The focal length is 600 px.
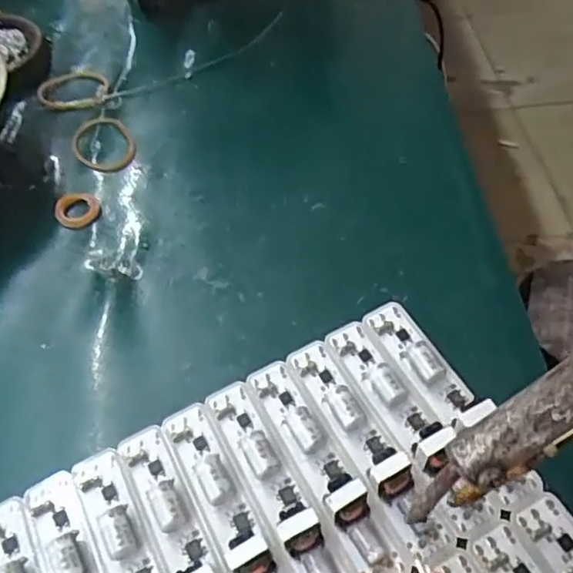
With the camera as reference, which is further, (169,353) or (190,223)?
(190,223)

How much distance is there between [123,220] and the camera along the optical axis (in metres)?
0.248

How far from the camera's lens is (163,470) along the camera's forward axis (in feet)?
0.606

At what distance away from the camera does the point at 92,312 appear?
0.730 feet

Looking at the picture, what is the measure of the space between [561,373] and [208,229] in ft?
0.490

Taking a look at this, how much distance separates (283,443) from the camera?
0.187 meters

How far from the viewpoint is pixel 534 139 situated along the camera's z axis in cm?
135.1

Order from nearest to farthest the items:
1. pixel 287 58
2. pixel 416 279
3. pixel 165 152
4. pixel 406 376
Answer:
1. pixel 406 376
2. pixel 416 279
3. pixel 165 152
4. pixel 287 58

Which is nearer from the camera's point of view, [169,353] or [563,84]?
[169,353]

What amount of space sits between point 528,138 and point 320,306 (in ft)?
4.299

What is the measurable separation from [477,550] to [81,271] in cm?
16.8

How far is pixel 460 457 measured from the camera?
0.142m

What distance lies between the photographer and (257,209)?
0.819 ft

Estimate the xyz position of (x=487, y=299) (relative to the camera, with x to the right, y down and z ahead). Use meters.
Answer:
(0.072, 0.005, 0.216)

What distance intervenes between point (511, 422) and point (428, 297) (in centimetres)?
8.4

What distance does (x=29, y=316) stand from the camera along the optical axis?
0.224 meters

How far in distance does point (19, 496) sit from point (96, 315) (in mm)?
67

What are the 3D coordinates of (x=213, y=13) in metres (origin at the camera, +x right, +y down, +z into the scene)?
(-0.041, -0.154, 0.341)

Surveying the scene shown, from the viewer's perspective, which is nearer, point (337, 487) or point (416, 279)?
point (337, 487)

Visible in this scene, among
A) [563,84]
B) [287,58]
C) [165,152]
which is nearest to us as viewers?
[165,152]

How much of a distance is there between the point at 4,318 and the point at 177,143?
0.354 feet

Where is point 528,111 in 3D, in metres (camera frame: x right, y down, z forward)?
(0.574, -0.415, 1.427)

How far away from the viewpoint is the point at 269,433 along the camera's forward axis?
0.620ft
